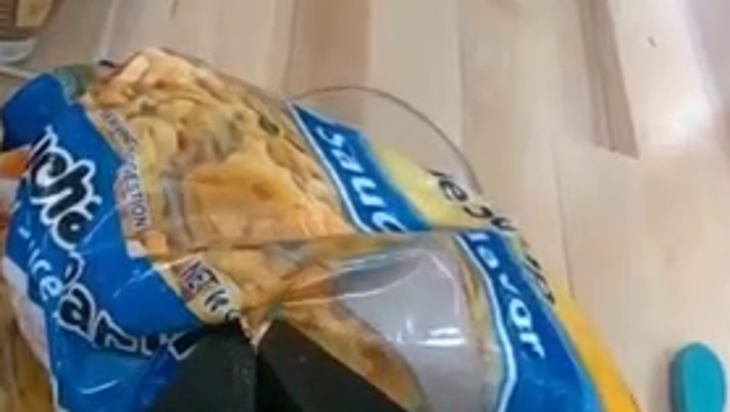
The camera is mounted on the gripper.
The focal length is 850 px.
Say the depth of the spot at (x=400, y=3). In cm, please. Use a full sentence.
In camera coordinates, the spot at (x=400, y=3) has a depth of 41.4 cm.
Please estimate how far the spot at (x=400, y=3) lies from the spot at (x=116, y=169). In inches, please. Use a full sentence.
The vector from the spot at (x=400, y=3) to the spot at (x=116, y=169) has a length of 12.1 in.
